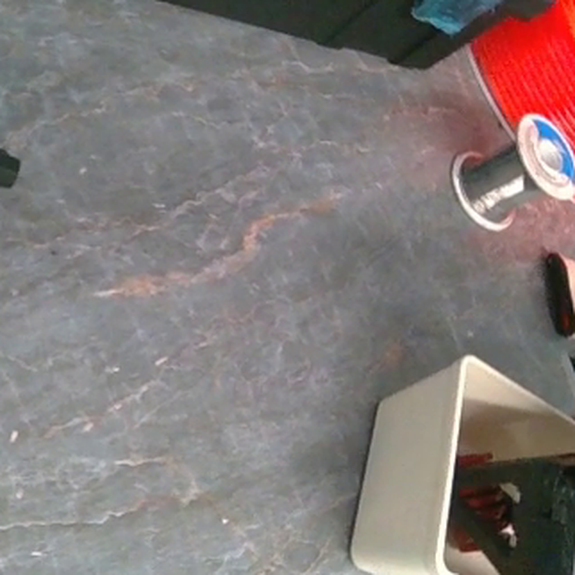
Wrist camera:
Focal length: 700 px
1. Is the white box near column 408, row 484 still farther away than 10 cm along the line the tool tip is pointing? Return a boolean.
true
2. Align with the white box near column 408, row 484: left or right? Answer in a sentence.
The white box near column 408, row 484 lies to the gripper's right.
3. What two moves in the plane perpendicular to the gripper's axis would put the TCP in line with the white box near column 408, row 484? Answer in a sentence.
Go 6.6 cm to the right and 17.6 cm down.
